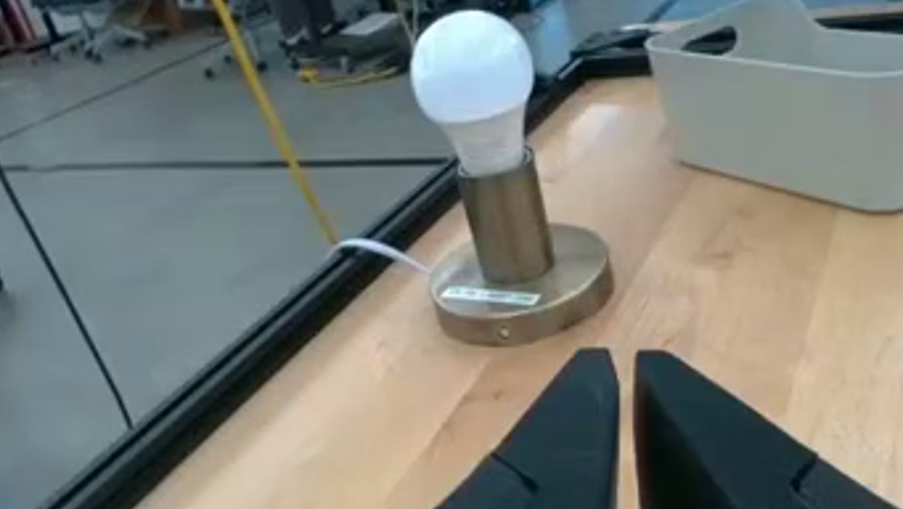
- From what you can see on screen, is the basket at (840, 115) up or down from the bulb stand at (522, 284)?
- Up
- Horizontal centring check: should the basket at (840, 115) move left or right, with the camera held still?
- Left
- Compared with the bulb stand at (522, 284), is the basket at (840, 115) on the right or the left in the picture?
- Right
